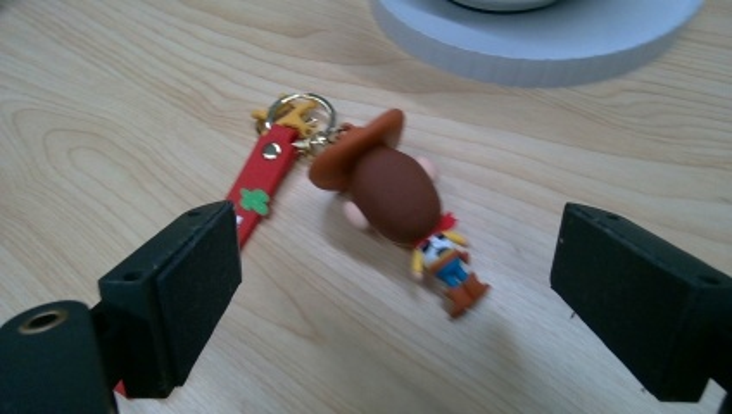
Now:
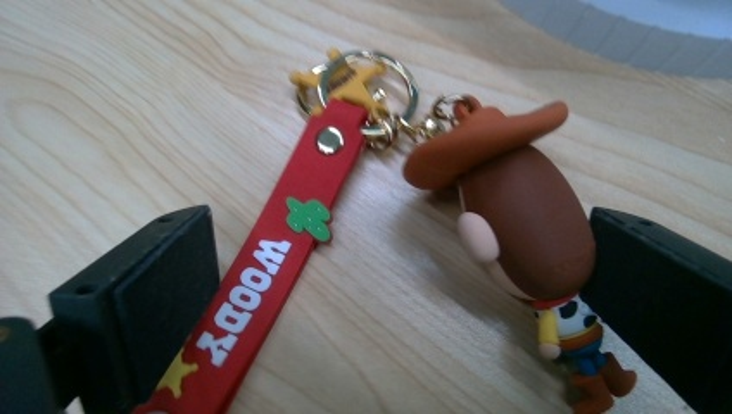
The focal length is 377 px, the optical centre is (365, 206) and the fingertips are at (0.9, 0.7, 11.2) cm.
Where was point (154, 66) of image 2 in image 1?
[162, 117]
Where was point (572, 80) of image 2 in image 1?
[452, 98]
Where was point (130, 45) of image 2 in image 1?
[146, 105]
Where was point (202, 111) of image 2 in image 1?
[194, 142]
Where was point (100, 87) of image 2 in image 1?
[126, 133]
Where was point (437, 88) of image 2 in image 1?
[355, 113]
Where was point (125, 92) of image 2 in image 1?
[142, 135]
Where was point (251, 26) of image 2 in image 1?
[228, 85]
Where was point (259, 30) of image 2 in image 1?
[234, 87]
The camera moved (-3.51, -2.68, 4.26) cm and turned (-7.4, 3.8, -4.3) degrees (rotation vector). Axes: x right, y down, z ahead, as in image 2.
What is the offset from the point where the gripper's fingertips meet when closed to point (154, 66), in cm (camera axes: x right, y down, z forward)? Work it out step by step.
Same point in image 1: (162, 117)
Lens distortion: small
With the camera's turn undone = (162, 117) rotated by (7.4, -3.8, 4.3) degrees = (128, 41)
Disparity in x = 128 - 154 = -26 px
Pixels from centre = 128 - 365 = -237 px
Depth = (focal length * move right - pixels from centre * move ahead) / disparity = (377 * (-3.51) - (-237) * 4.26) / (-26) = (-1323.27 - (-1009.62)) / (-26) = -313.65 / (-26) = 12.1 cm
Right of the camera = (x - centre x) * depth / focal length = (154 - 365) * 12.1 / 377 = -6.8 cm
Down from the camera = (y - centre y) * depth / focal length = (66 - 206) * 12.1 / 377 = -4.5 cm
Offset = (right, down, depth) - fingertips = (-6.8, -4.5, 12.1) - (0.9, 0.7, 11.2) = (-7.7, -5.2, 0.9) cm
Between the fingers? no
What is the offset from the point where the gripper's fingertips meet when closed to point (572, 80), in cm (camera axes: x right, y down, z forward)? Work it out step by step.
Same point in image 1: (452, 98)
Lens distortion: small
With the camera's turn undone = (452, 98) rotated by (7.4, -3.8, 4.3) degrees = (439, 51)
Disparity in x = 439 - 572 = -133 px
Pixels from centre = 439 - 365 = 74 px
Depth = (focal length * move right - pixels from centre * move ahead) / disparity = (377 * (-3.51) - 74 * 4.26) / (-133) = (-1323.27 - 315.24) / (-133) = -1638.51 / (-133) = 12.3 cm
Right of the camera = (x - centre x) * depth / focal length = (572 - 365) * 12.3 / 377 = 6.8 cm
Down from the camera = (y - centre y) * depth / focal length = (80 - 206) * 12.3 / 377 = -4.1 cm
Offset = (right, down, depth) - fingertips = (6.8, -4.1, 12.3) - (0.9, 0.7, 11.2) = (5.9, -4.8, 1.1) cm
Between the fingers? no
